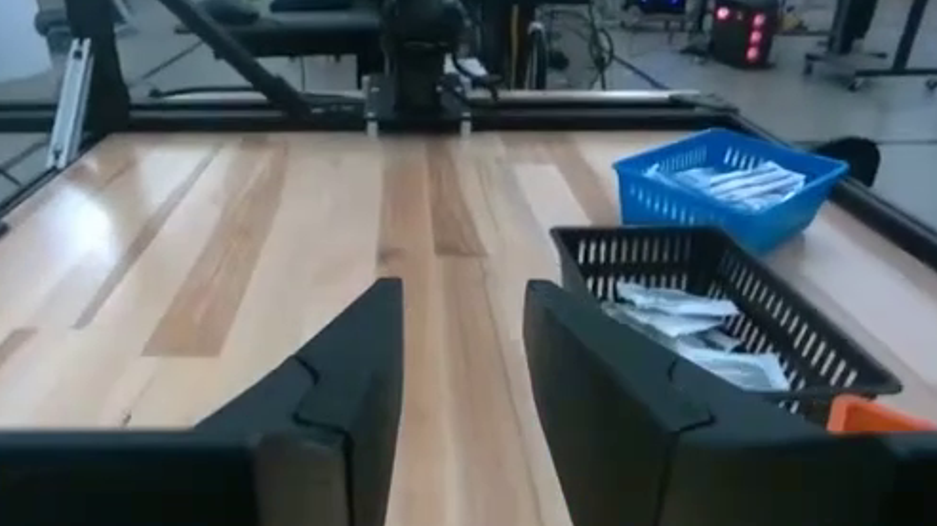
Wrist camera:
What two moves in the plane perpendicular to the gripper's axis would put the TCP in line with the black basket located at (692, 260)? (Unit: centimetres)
In gripper coordinates, pointing the fingers straight at the black basket located at (692, 260) calls for a shift of 17.0 cm right and 11.9 cm down.
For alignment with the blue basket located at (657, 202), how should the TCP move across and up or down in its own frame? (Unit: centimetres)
The in-plane displacement from the gripper axis to the blue basket located at (657, 202) amounts to 17.2 cm right and 10.7 cm down.
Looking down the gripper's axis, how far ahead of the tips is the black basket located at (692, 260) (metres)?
The black basket located at (692, 260) is 0.257 m ahead.
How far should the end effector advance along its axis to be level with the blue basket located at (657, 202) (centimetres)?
32.6 cm forward.
